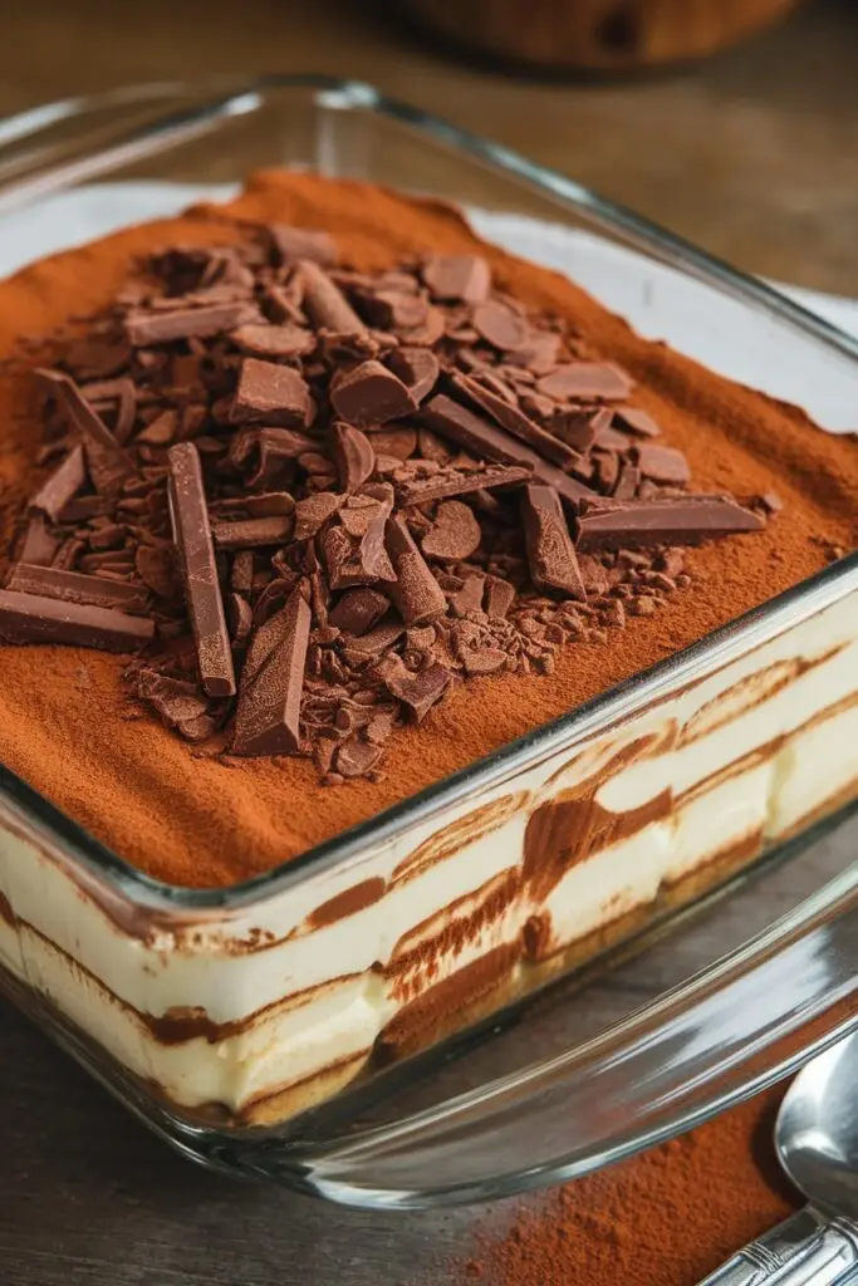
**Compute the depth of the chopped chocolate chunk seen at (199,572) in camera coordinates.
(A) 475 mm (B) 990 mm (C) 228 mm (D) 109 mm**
(A)

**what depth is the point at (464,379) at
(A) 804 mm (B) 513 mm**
(B)

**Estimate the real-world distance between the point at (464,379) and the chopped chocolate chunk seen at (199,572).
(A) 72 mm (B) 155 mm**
(A)

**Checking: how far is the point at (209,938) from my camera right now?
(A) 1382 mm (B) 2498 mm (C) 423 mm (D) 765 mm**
(C)

